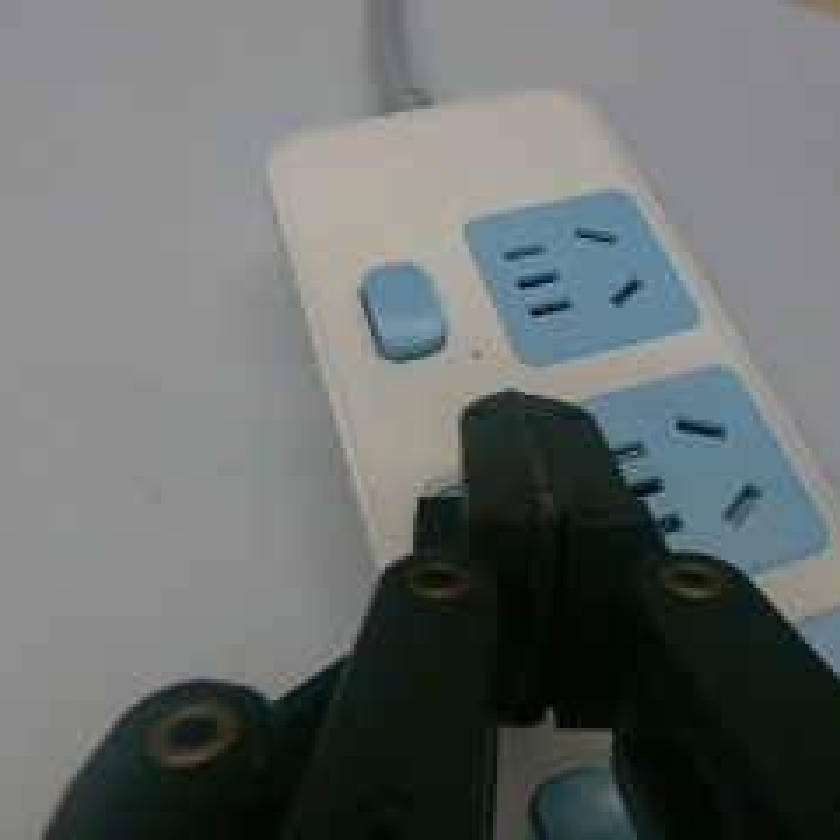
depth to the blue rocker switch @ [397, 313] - 12.7 centimetres
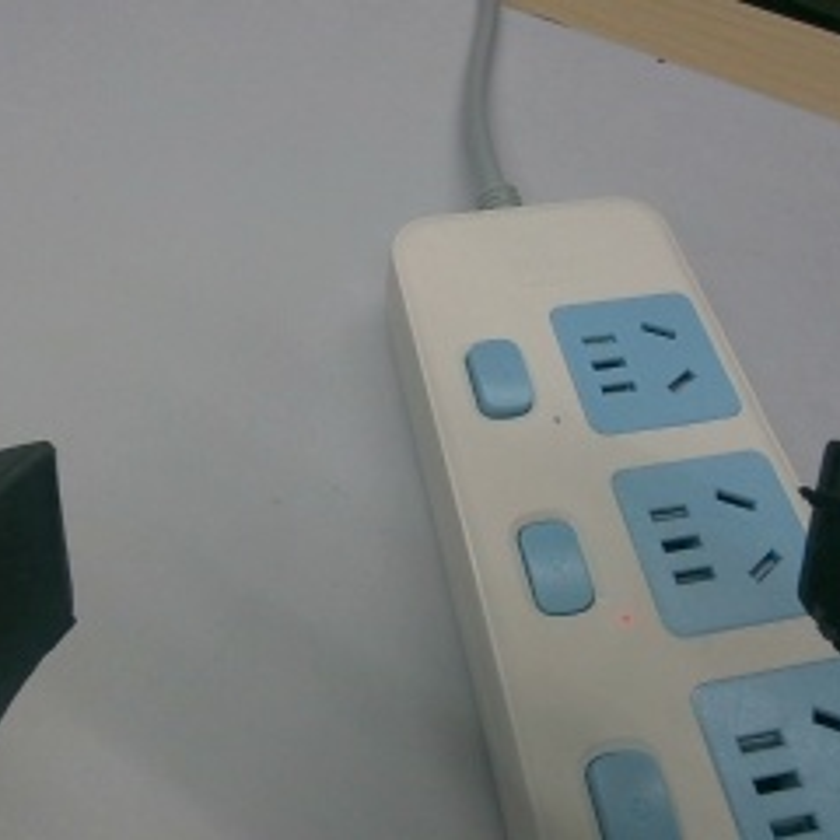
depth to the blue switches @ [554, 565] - 14.2 centimetres
